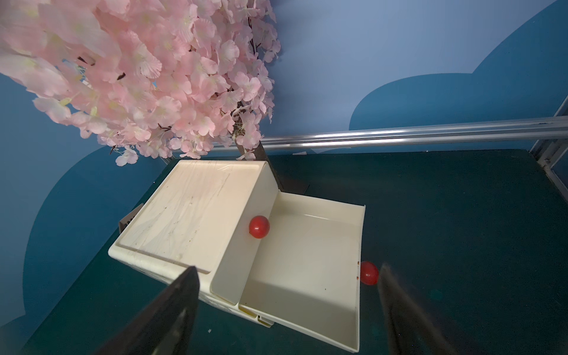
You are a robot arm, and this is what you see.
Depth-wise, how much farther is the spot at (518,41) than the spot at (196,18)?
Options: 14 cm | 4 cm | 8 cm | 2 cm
14 cm
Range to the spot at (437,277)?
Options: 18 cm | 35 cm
35 cm
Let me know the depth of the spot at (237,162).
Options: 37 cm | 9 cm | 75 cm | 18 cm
37 cm
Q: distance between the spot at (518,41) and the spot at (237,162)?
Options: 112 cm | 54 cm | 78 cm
54 cm
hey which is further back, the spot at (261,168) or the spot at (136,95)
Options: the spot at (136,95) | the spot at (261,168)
the spot at (261,168)
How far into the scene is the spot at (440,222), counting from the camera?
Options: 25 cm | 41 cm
41 cm
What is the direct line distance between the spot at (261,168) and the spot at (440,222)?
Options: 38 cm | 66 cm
38 cm
